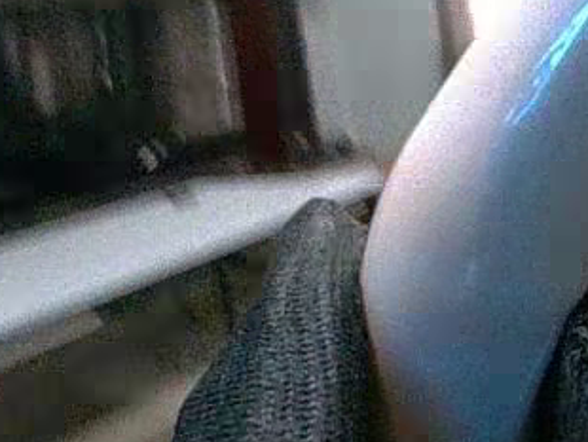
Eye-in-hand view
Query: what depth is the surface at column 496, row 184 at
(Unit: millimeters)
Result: 66 millimeters.
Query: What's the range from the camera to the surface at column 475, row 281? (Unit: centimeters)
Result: 6.8 centimeters.
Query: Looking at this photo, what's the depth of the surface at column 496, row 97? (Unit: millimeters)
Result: 67 millimeters.
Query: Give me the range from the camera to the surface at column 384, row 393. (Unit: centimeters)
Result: 7.4 centimeters.
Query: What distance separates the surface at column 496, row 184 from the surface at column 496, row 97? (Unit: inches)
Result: 0.3 inches.
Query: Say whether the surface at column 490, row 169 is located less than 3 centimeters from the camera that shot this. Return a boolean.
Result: False
